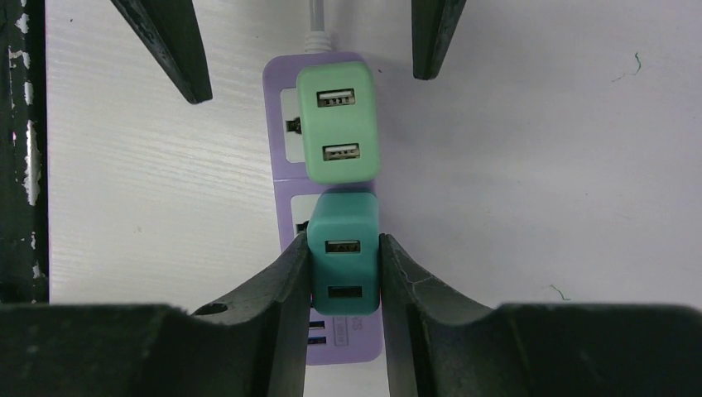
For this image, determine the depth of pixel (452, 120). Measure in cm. 19.4 cm.
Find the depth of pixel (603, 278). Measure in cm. 21.6 cm.
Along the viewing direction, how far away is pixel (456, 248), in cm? 21.1 cm.
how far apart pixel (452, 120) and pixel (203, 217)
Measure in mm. 150 mm.
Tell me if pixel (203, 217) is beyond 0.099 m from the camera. Yes.
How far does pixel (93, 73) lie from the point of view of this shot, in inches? 7.3 in.
